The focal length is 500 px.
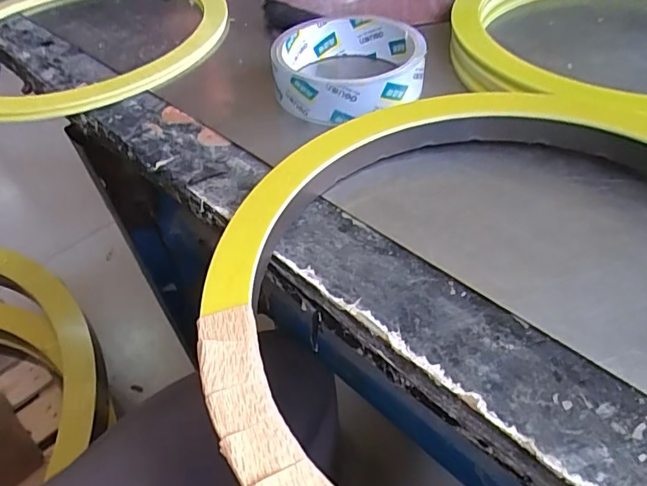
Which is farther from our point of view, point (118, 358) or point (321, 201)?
point (118, 358)

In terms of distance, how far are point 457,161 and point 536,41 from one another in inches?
5.57

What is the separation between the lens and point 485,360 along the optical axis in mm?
177

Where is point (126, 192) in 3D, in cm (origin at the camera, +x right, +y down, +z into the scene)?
(-18.5, -4.7, 47.2)

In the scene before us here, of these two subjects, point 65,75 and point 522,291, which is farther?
point 65,75

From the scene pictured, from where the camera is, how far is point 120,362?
3.365ft

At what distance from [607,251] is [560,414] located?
3.15 inches

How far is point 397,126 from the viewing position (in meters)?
0.242

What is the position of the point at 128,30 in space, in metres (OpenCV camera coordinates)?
(-0.146, -0.159, 0.377)

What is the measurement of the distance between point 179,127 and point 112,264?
106.7 cm

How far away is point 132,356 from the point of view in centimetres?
103.4

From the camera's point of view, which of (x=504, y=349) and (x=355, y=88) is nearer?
(x=504, y=349)

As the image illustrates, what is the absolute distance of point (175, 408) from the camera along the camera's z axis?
391 mm

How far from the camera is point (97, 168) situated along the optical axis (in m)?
0.443

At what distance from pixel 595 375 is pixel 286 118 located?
20.4cm

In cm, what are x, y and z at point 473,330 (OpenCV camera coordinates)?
(5.5, 3.2, 18.5)

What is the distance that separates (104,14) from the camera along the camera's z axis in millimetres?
396

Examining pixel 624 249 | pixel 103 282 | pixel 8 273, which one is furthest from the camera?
pixel 103 282

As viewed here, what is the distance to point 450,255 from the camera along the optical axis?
20.9cm

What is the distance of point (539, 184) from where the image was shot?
0.240 meters

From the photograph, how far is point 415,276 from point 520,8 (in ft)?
0.889

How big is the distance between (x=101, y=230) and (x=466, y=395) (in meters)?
1.261

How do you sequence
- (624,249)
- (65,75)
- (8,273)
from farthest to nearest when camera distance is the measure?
(8,273) → (65,75) → (624,249)
